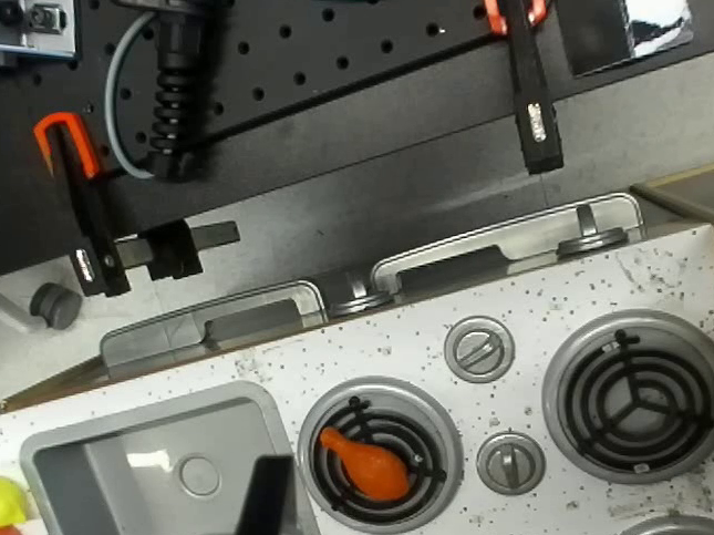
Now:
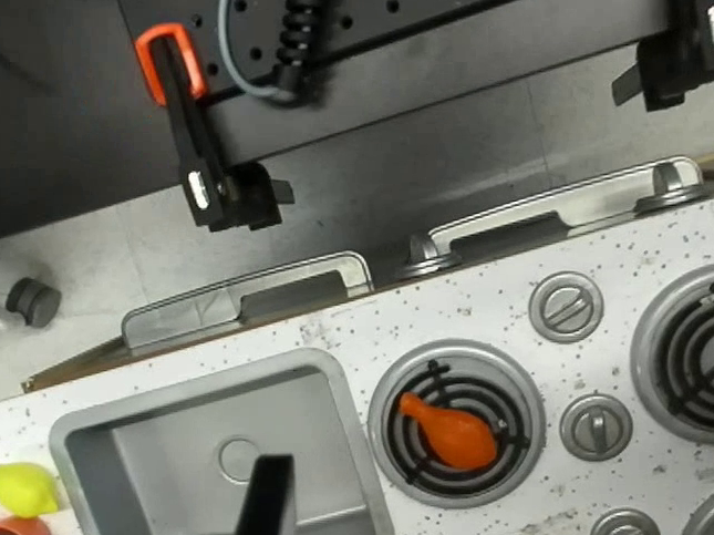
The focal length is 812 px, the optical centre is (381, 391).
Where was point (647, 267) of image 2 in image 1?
[555, 313]
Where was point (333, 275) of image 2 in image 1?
[289, 302]
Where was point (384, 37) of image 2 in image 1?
[255, 120]
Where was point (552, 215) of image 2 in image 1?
[495, 249]
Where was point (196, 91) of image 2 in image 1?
[89, 171]
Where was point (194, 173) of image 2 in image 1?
[79, 250]
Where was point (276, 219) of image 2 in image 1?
[194, 267]
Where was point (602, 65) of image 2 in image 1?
hidden
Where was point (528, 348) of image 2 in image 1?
[445, 387]
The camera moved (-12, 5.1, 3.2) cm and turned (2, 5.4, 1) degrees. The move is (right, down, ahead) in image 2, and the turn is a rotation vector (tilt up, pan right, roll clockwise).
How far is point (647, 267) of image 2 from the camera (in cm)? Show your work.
In image 1: (555, 313)
Lens distortion: small
Corrected for the turn = (555, 313) rotated by (-2, -5.4, -1) degrees = (475, 340)
Disparity in x = 475 - 647 = -172 px
Pixels from centre = 475 - 381 = 94 px
Depth = (focal length × move right - pixels from centre × move ahead) / disparity = (812 × (-12) - 94 × 3.2) / (-172) = (-9744 - 300.8) / (-172) = -10044.8 / (-172) = 58.4 cm
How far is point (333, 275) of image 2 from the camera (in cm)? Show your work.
In image 1: (289, 302)
Lens distortion: small
Corrected for the turn = (289, 302) rotated by (-2, -5.4, -1) degrees = (210, 332)
Disparity in x = 210 - 333 = -123 px
Pixels from centre = 210 - 381 = -171 px
Depth = (focal length × move right - pixels from centre × move ahead) / disparity = (812 × (-12) - (-171) × 3.2) / (-123) = (-9744 - (-547.2)) / (-123) = -9196.8 / (-123) = 74.8 cm
